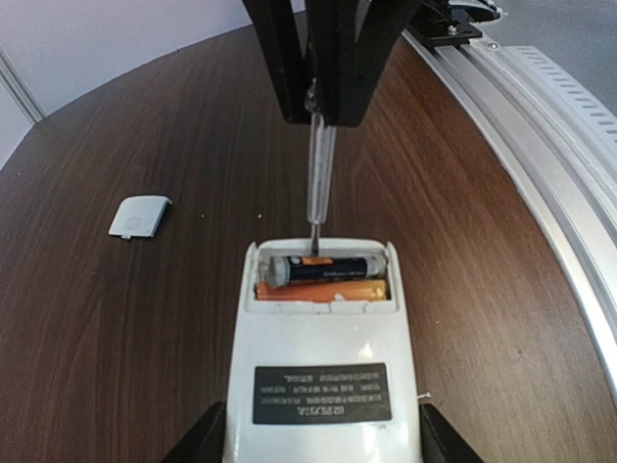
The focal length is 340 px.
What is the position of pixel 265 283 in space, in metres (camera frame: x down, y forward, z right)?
(0.018, 0.115, -0.015)

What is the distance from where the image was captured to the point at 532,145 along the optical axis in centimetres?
19.2

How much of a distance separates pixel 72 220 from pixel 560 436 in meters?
0.373

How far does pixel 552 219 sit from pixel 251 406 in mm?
175

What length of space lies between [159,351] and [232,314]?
46 millimetres

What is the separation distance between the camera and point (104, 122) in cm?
39.1

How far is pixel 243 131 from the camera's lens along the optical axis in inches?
10.72

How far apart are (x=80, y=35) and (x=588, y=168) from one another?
0.760 m

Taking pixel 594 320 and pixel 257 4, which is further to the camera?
pixel 594 320

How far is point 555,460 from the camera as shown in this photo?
0.090m

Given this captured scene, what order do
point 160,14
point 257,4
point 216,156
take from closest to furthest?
point 257,4 → point 216,156 → point 160,14

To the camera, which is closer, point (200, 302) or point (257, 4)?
point (257, 4)

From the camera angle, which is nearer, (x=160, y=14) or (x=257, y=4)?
(x=257, y=4)

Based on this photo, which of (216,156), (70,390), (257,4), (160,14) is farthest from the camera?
(160,14)

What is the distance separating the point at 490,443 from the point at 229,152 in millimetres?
249

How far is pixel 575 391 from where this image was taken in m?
0.104

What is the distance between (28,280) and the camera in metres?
0.233

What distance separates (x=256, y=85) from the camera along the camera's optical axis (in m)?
0.324

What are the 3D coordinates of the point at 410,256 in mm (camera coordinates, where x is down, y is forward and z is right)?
(12, 166, 51)

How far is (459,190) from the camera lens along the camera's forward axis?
18.4 centimetres

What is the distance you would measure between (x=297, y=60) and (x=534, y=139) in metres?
0.188

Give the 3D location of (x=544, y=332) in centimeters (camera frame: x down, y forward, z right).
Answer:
(4.4, 12.4, 10.5)

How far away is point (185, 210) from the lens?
22.9cm
